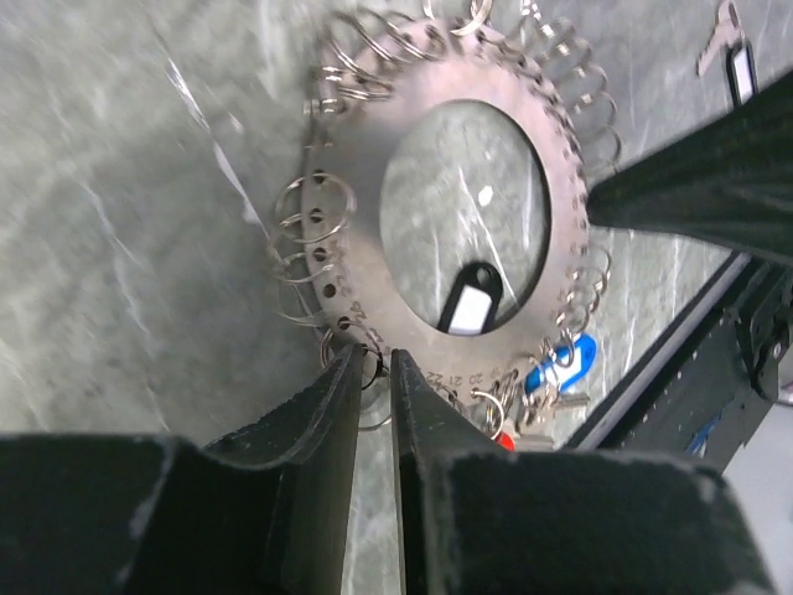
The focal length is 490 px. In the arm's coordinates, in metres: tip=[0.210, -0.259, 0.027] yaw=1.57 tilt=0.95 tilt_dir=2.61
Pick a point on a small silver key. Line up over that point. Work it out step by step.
Small silver key: pixel (727, 31)
Where the gripper would land: (348, 349)
Offset right in the picture ≈ 0.243 m
Offset up in the picture ≈ 0.161 m
Picture right, in the arm's axes = (cos(yaw), sin(yaw)) = (cos(1.57), sin(1.57)) = (0.001, 1.000)
Picture up, in the arm's axes = (-sin(yaw), cos(yaw)) = (-1.000, 0.001)
Move = offset right × picture right + offset up × picture up = 0.243 × (0.001, 1.000) + 0.161 × (-1.000, 0.001) = (-0.161, 0.243) m
New position = tip + move = (0.210, -0.259) + (-0.161, 0.243) = (0.049, -0.016) m
Distance to move = √((-0.161)² + 0.243²) = 0.291 m
Lined up before the move (within 0.02 m)? 0.291 ≥ 0.02, so no
